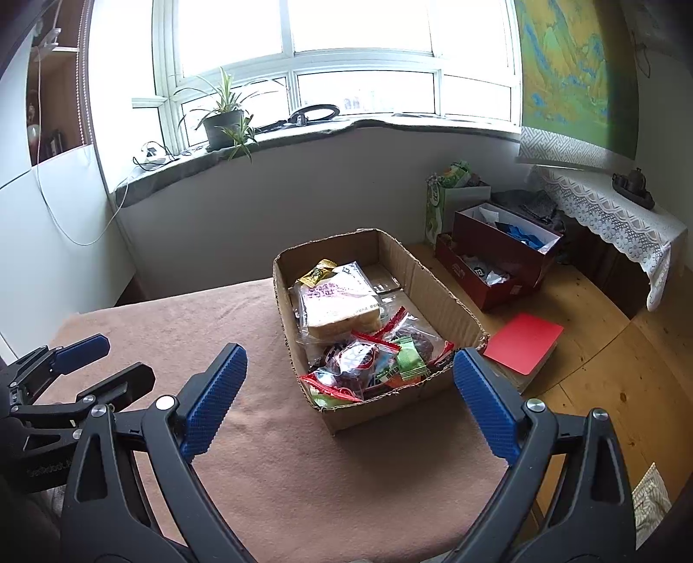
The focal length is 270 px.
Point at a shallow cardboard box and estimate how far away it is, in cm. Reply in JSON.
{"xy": [438, 295], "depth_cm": 29.1}
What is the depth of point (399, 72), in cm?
124.9
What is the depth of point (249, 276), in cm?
90.2
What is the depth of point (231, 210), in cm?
76.2
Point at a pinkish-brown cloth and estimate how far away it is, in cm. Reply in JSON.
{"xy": [243, 329], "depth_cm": 34.4}
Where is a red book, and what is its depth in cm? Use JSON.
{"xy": [524, 342], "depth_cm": 49.7}
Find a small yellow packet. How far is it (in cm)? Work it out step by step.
Position in the image: (318, 273)
Endpoints: (304, 285), (333, 261)
Size in the image = sqrt((333 - 304)^2 + (285 - 261)^2) = 38 px
Real size ≈ 4.9 cm
Distance = focal length * real size / size in the image = 270 * 4.9 / 38 = 34.8 cm
